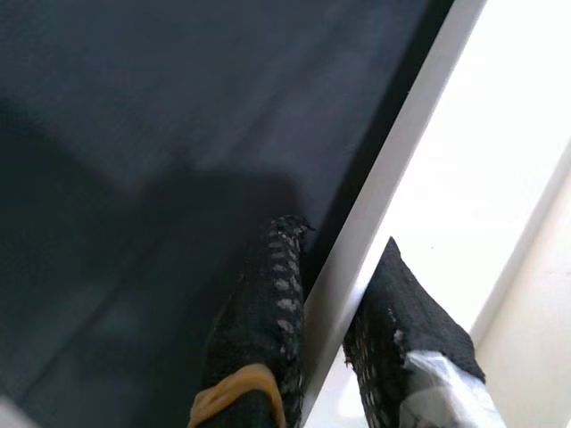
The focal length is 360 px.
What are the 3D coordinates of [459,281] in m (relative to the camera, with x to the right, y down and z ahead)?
(0.064, 0.027, 0.135)

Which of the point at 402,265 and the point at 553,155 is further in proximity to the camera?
the point at 553,155

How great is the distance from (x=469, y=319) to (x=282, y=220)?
0.346 feet

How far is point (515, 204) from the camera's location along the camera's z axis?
0.133 meters

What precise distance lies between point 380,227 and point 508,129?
0.293 feet

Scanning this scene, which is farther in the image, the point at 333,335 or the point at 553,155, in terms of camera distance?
the point at 553,155

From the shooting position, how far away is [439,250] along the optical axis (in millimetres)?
125

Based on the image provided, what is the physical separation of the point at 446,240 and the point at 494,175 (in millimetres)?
30

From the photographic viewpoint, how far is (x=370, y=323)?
2.53 inches

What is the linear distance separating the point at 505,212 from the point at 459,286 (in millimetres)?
32

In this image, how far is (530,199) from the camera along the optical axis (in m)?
0.133

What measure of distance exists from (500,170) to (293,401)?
11.2 centimetres

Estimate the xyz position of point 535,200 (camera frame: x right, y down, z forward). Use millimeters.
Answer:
(92, -3, 133)

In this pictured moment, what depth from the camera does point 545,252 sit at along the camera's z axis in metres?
0.131

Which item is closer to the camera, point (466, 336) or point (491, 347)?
point (466, 336)

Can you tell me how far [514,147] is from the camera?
0.426 ft

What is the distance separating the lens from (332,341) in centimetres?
6.9

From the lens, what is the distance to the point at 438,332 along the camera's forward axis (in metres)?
0.061

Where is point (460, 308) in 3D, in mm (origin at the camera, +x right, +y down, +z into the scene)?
(69, 39, 143)

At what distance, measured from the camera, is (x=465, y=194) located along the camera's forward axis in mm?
126
